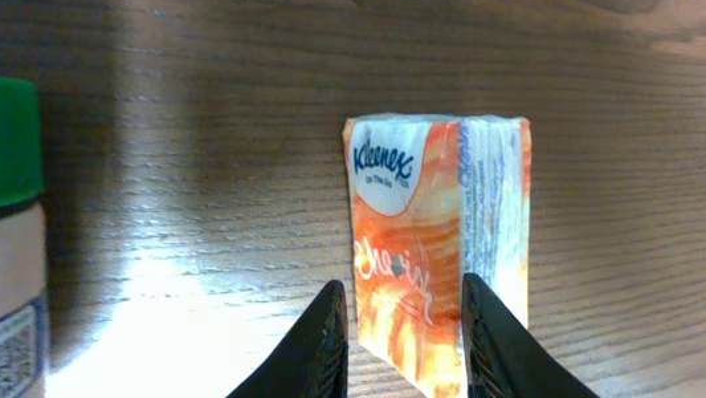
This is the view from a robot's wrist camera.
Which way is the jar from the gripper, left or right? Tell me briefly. The jar is positioned to the gripper's left.
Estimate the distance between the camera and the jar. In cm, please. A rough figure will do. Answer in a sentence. The distance from the camera to the jar is 7 cm.
